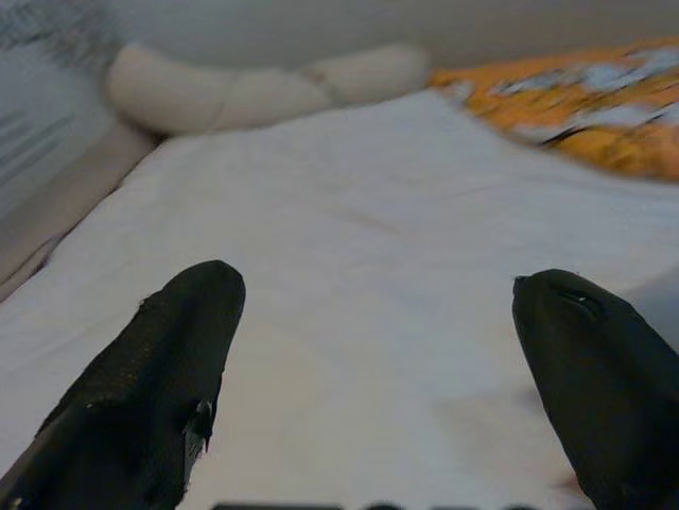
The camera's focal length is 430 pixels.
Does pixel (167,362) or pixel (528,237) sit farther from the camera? Pixel (528,237).
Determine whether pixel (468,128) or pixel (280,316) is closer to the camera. Pixel (280,316).
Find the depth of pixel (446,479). 27.2 centimetres.
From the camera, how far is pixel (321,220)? 58.3 centimetres.
